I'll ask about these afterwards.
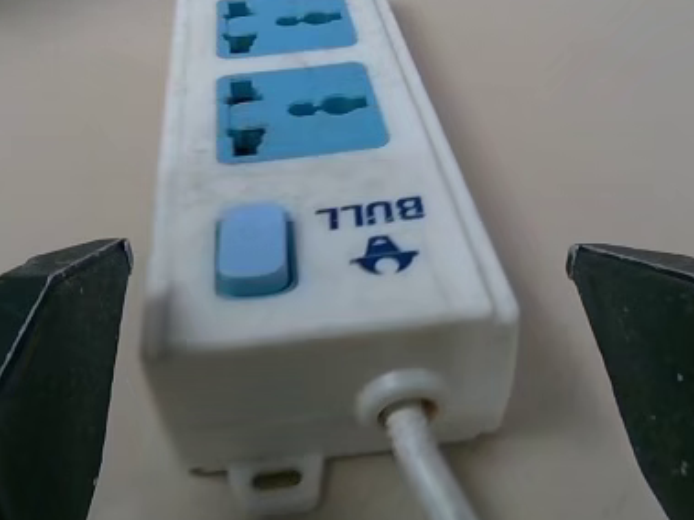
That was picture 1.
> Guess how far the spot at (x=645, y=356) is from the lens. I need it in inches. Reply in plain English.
3.5 in or so.
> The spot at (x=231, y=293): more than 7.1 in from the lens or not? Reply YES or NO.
NO
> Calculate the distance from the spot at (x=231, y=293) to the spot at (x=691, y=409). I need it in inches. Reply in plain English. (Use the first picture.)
roughly 2.4 in
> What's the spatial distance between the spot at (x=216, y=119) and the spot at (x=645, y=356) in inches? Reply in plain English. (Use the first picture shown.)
It comes to 3.6 in.
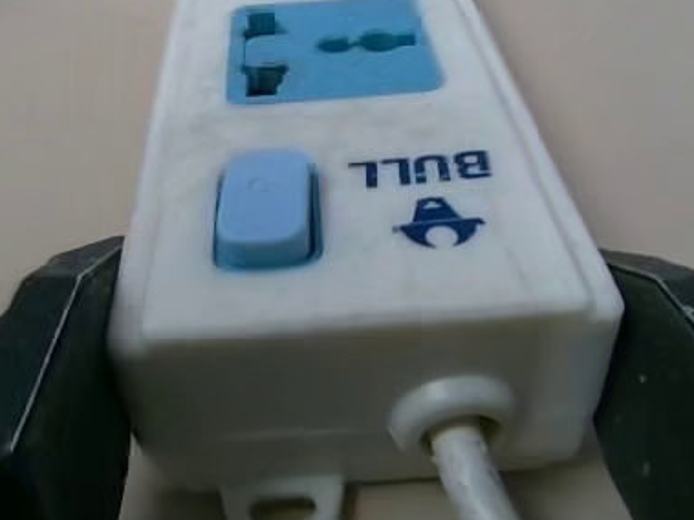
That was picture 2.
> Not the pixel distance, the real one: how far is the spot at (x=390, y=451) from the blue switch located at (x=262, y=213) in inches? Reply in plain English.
It comes to 1.3 in.
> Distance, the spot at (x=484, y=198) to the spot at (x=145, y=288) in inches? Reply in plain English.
roughly 1.6 in
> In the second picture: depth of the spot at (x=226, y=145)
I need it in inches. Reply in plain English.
That's 3.7 in.
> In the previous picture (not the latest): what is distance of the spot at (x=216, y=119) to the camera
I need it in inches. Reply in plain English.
The camera is 5.7 in from the spot at (x=216, y=119).
